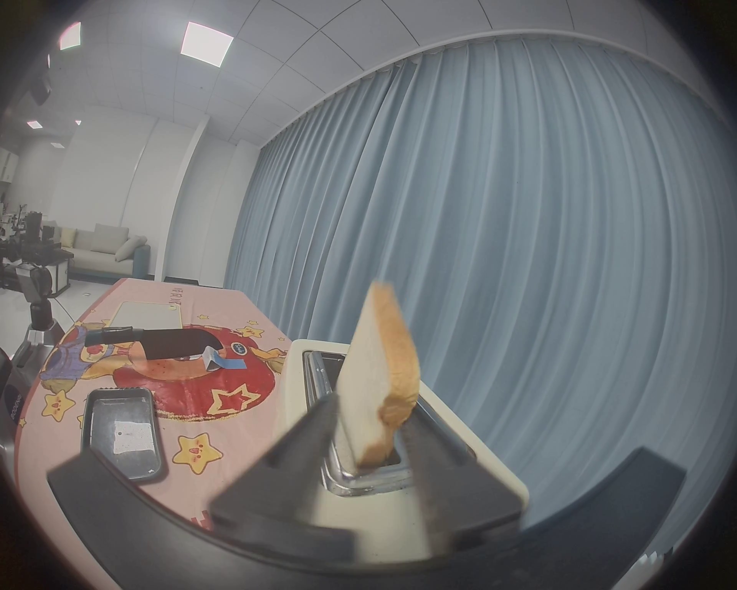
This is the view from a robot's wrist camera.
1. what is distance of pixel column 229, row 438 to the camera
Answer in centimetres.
19 centimetres
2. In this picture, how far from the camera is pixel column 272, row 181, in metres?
2.16 metres
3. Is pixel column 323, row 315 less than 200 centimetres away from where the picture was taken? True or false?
True
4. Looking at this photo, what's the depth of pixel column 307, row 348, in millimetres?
197 millimetres
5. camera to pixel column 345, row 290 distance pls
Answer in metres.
1.05 metres
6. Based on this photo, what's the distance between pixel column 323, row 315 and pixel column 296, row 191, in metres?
1.27 metres
